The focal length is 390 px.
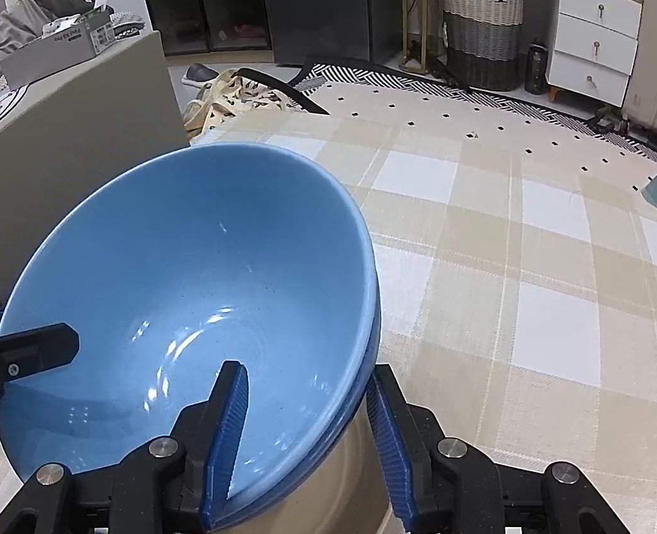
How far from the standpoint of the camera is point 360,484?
0.171 m

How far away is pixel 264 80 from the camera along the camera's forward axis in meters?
1.152

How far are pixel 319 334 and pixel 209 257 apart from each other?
76mm

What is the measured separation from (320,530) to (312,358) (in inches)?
3.52

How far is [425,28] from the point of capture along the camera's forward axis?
56.92 inches

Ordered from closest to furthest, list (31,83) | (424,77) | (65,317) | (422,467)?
(422,467)
(65,317)
(31,83)
(424,77)

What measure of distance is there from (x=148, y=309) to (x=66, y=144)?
0.373 meters

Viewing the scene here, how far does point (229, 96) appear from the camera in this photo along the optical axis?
1.101 metres

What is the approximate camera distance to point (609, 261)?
0.287 m

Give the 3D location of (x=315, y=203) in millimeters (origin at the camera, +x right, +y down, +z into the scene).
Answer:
(-5, -26, 158)

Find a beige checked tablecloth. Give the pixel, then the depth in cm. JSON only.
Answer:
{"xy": [508, 246], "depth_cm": 30.7}

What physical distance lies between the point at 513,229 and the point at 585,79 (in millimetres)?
1414

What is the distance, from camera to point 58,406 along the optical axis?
5.46 inches

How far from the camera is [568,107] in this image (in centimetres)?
130.0

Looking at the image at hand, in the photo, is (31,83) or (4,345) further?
(31,83)

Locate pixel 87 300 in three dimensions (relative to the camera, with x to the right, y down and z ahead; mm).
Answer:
(-124, 17, 173)

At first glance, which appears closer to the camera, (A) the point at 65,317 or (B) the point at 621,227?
(A) the point at 65,317

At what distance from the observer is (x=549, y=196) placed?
351mm
